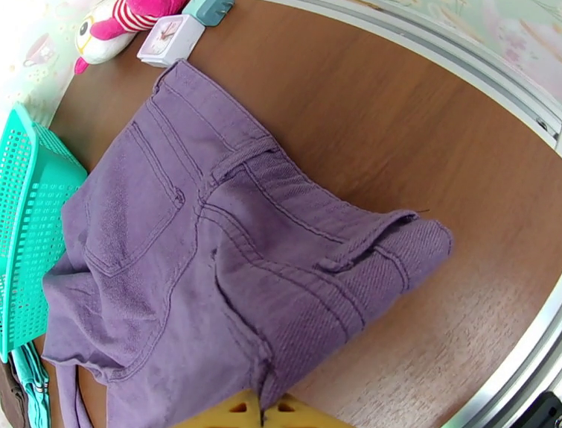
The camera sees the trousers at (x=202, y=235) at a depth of 22cm.
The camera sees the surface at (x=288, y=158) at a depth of 23cm.
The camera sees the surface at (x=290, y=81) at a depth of 24cm.
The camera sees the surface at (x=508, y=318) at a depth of 15cm.
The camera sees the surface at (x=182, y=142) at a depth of 25cm.
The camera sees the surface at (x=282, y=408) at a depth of 7cm.
